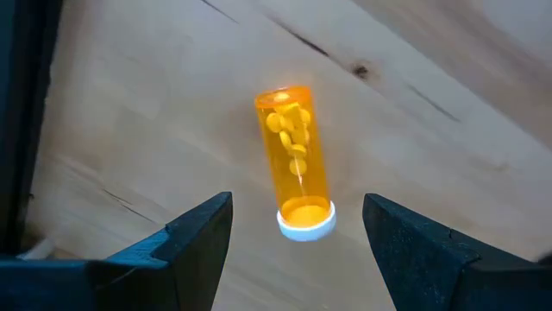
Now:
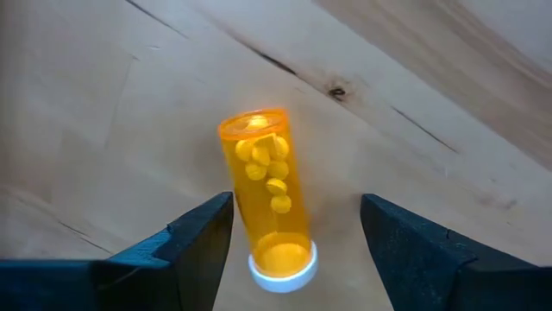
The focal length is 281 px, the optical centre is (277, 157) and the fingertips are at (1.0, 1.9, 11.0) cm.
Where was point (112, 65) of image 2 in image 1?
[169, 45]
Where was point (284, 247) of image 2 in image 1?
[306, 207]
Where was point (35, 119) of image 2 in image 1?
[97, 96]
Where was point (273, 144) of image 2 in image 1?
[298, 114]
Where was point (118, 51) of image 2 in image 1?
[176, 33]
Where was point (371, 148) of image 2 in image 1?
[386, 120]
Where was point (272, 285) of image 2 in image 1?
[295, 234]
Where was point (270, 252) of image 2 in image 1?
[294, 210]
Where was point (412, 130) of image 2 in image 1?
[421, 104]
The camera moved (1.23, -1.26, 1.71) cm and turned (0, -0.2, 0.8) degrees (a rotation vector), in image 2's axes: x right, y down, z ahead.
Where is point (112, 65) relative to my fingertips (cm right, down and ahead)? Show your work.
Match in image 1: (169, 45)
Lens distortion: small
With the camera's turn undone = (169, 45) rotated by (0, 0.2, -0.8) degrees = (169, 47)
Parallax in x = 169 - 112 = 57 px
Pixels from centre = 169 - 277 = -108 px
Depth = (focal length * move right - pixels from centre * move ahead) / parallax = (281 * 1.23 - (-108) * 1.71) / 57 = (345.63 - (-184.68)) / 57 = 530.31 / 57 = 9.3 cm
Right of the camera = (x - centre x) * depth / focal length = (112 - 277) * 9.3 / 281 = -5.5 cm
Down from the camera = (y - centre y) * depth / focal length = (65 - 157) * 9.3 / 281 = -3.0 cm
Offset = (right, down, depth) - fingertips = (-5.5, -3.0, 9.3) - (1.0, 1.9, 11.0) = (-6.5, -4.9, -1.7) cm
Between the fingers? no
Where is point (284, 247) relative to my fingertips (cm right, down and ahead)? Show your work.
Match in image 1: (306, 207)
Lens distortion: small
With the camera's turn undone = (306, 207) rotated by (0, 0.2, -0.8) degrees = (308, 207)
Parallax in y = 207 - 247 = -40 px
Pixels from centre = 207 - 157 = 50 px
Depth = (focal length * move down - pixels from centre * move ahead) / parallax = (281 * (-1.26) - 50 * 1.71) / (-40) = (-354.06 - 85.5) / (-40) = -439.56 / (-40) = 11.0 cm
Right of the camera = (x - centre x) * depth / focal length = (284 - 277) * 11.0 / 281 = 0.3 cm
Down from the camera = (y - centre y) * depth / focal length = (247 - 157) * 11.0 / 281 = 3.5 cm
Offset = (right, down, depth) - fingertips = (0.3, 3.5, 11.0) - (1.0, 1.9, 11.0) = (-0.7, 1.6, 0.0) cm
Between the fingers? maybe
